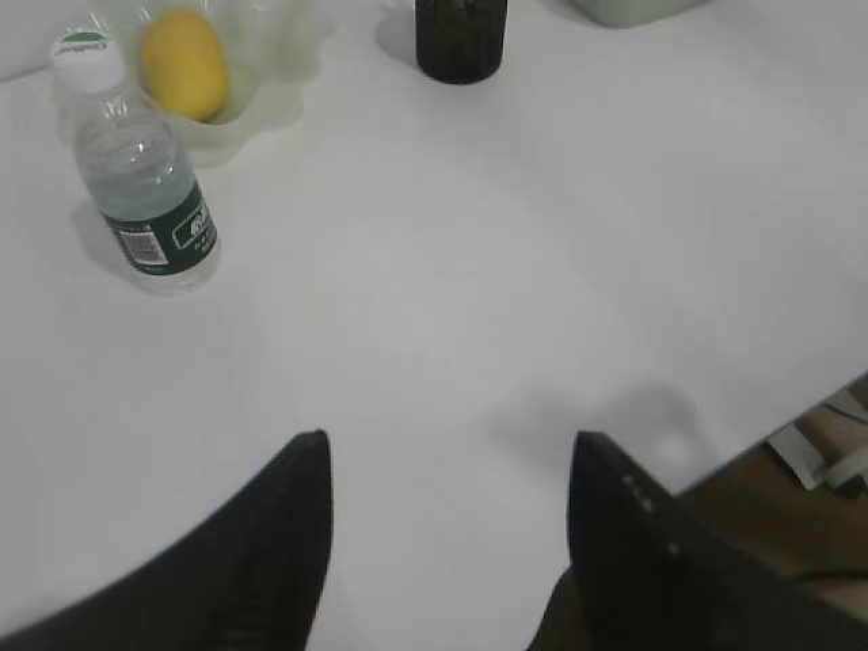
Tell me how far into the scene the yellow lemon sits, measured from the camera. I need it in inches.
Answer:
about 20.1 inches
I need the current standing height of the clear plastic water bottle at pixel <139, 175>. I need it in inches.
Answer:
about 6.7 inches
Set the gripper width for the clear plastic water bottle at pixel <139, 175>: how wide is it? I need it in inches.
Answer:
about 2.2 inches
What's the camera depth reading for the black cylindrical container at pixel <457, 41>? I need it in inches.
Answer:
about 21.8 inches
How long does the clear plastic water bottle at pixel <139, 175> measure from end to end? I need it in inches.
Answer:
about 6.6 inches
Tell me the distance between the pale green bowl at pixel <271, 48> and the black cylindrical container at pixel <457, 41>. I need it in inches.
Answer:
about 6.6 inches
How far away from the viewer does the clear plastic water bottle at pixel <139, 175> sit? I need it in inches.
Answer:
about 14.8 inches
